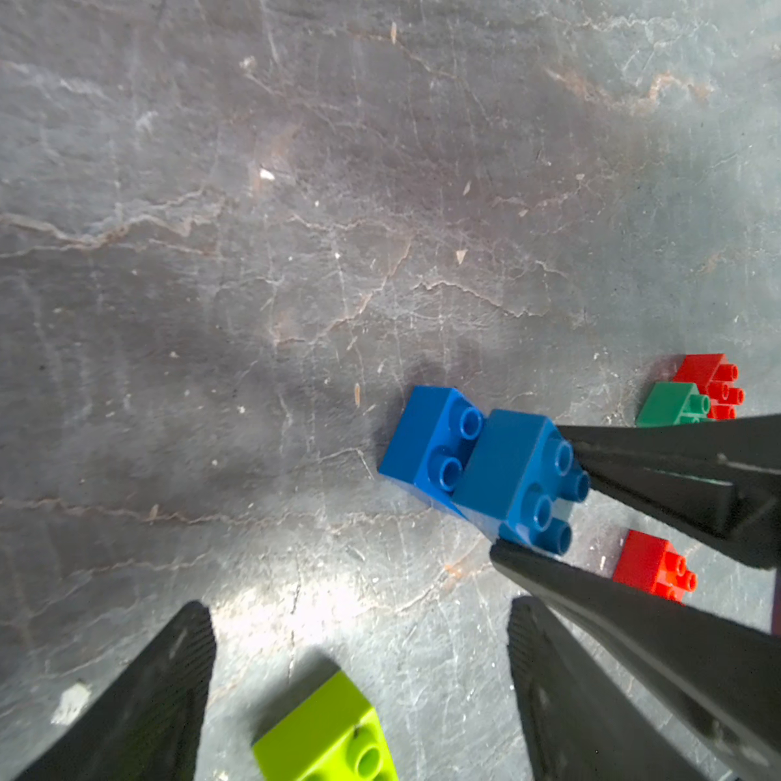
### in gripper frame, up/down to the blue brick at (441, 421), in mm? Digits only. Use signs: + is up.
17

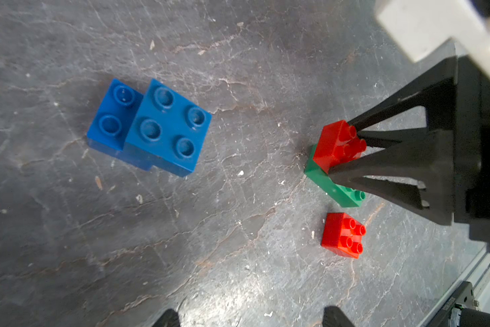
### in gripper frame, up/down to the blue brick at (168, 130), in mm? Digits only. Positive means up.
66

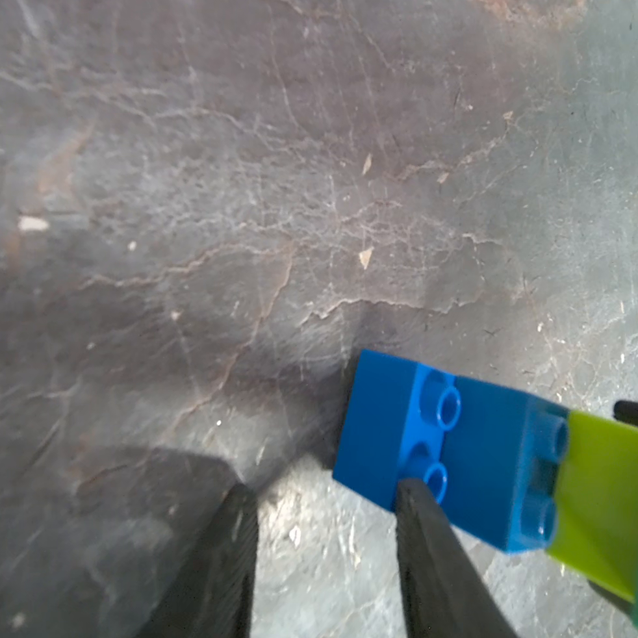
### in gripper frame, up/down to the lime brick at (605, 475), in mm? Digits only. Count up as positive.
8

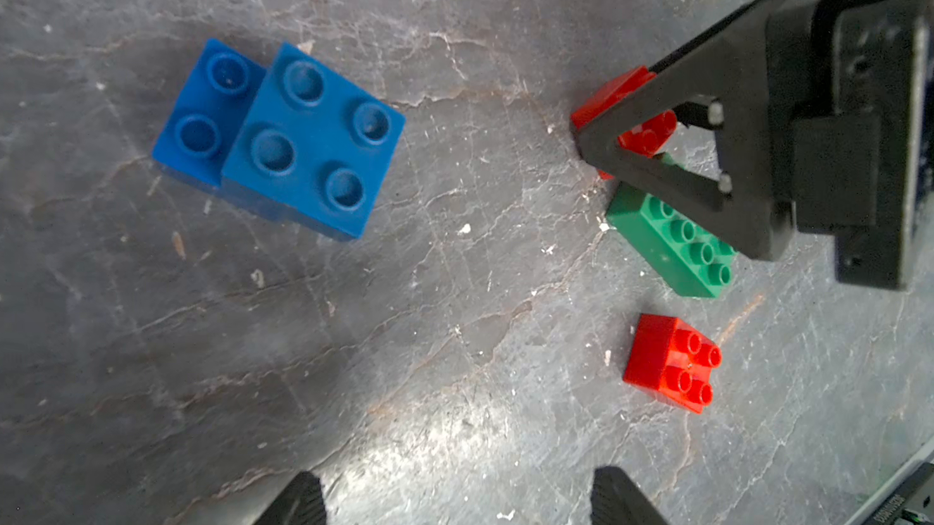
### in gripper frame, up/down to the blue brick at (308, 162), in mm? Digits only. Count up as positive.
63

